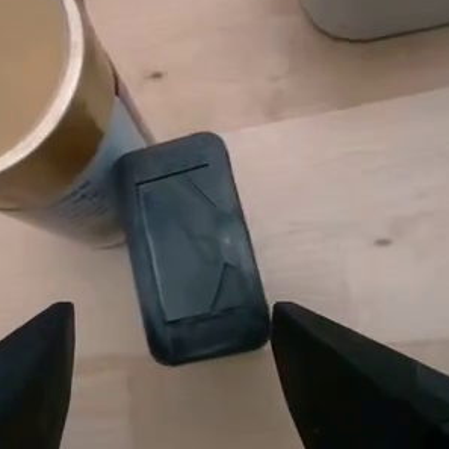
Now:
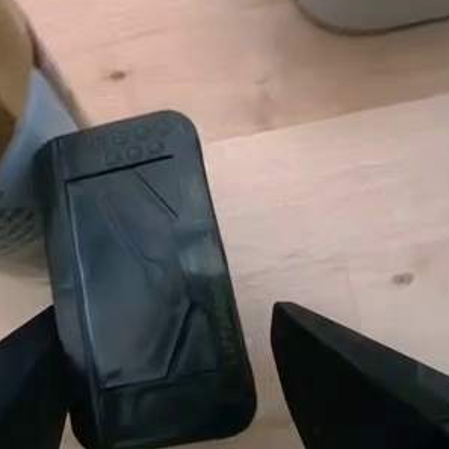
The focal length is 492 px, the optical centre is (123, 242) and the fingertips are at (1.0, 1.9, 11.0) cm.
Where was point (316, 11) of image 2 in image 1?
[322, 23]
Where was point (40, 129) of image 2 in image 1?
[119, 141]
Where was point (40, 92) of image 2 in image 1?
[119, 113]
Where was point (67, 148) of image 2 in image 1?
[137, 161]
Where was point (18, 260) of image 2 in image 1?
[88, 229]
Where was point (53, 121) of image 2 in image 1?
[128, 136]
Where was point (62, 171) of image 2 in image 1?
[134, 177]
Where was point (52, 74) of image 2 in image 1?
[126, 100]
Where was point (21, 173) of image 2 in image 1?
[102, 167]
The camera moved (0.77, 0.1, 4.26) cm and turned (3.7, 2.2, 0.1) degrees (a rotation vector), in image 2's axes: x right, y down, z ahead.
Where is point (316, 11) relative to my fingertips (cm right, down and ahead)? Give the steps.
In image 1: (322, 23)
Lens distortion: small
Without the rotation = (322, 23) rotated by (-3.7, -2.2, -0.1) degrees = (295, 63)
Shift in y = 63 - 11 = 52 px
Pixels from centre = 63 - 242 = -179 px
Depth = (focal length × move down - pixels from centre × move ahead) / shift = (492 × 0.1 - (-179) × 4.26) / 52 = (49.2 - (-762.54)) / 52 = 811.74 / 52 = 15.6 cm
Right of the camera = (x - centre x) × depth / focal length = (316 - 123) × 15.6 / 492 = 6.1 cm
Down from the camera = (y - centre y) × depth / focal length = (11 - 242) × 15.6 / 492 = -7.3 cm
From the fingertips = (right, down, depth) - fingertips = (6.1, -7.3, 15.6) - (1.0, 1.9, 11.0) = (5.1, -9.2, 4.6) cm
Would the fingertips close on that exact spot? no
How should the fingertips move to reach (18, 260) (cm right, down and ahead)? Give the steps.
In image 1: (88, 229)
Lens distortion: small
Without the rotation = (88, 229) rotated by (-3.7, -2.2, -0.1) degrees = (69, 261)
Shift in x = 69 - 18 = 51 px
Pixels from centre = 69 - 123 = -54 px
Depth = (focal length × move right - pixels from centre × move ahead) / shift = (492 × 0.77 - (-54) × 4.26) / 51 = (378.84 - (-230.04)) / 51 = 608.88 / 51 = 11.9 cm
Right of the camera = (x - centre x) × depth / focal length = (18 - 123) × 11.9 / 492 = -2.5 cm
Down from the camera = (y - centre y) × depth / focal length = (260 - 242) × 11.9 / 492 = 0.4 cm
From the fingertips = (right, down, depth) - fingertips = (-2.5, 0.4, 11.9) - (1.0, 1.9, 11.0) = (-3.5, -1.5, 0.9) cm
Would the fingertips close on that exact spot? maybe
